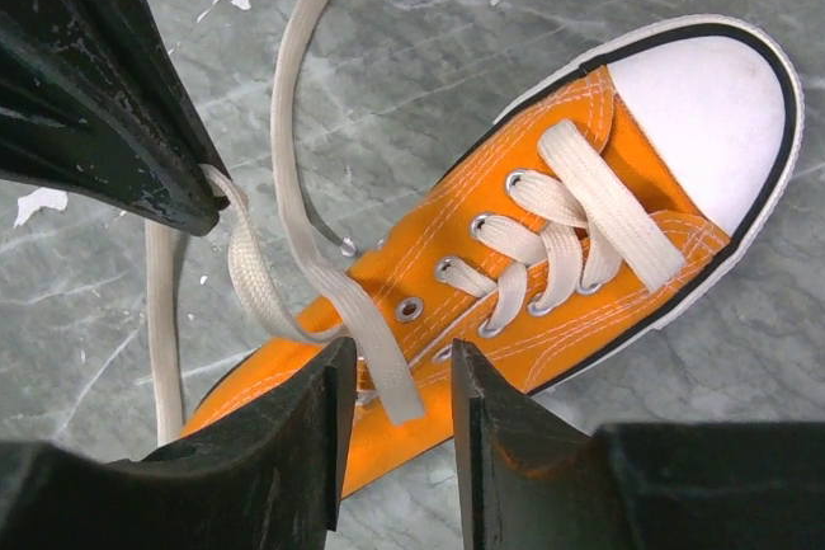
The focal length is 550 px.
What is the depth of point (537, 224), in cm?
16.4
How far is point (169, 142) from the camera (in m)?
0.11
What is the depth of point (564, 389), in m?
0.21
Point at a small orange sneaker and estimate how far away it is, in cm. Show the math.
Location: (594, 214)
Opposite edges: (361, 364), (796, 74)
Size in the image = √((796 − 361)² + (364 − 74)²) = 523 px
Physical size ≈ 14.8 cm
Depth = focal length × physical size / size in the image = 550 × 14.8 / 523 = 15.6 cm
